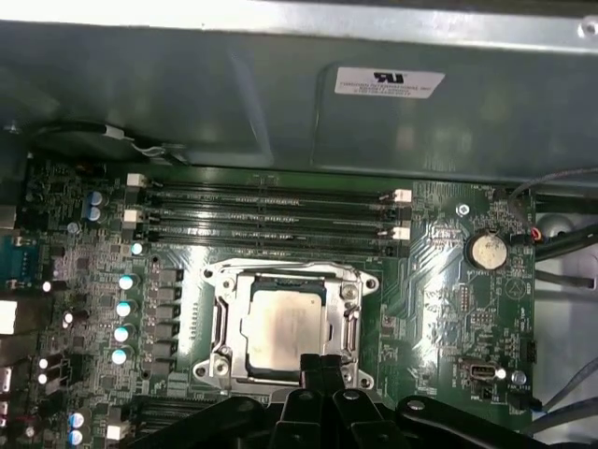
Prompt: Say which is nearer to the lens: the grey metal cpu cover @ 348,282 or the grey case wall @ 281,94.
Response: grey case wall

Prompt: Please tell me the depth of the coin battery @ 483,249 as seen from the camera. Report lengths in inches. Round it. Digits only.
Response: 8

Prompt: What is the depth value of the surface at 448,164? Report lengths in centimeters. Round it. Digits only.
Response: 19

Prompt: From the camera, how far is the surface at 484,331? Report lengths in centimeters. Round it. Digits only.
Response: 21

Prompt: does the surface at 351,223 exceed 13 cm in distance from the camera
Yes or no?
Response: Yes.

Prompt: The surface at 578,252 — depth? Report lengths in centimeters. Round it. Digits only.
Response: 23

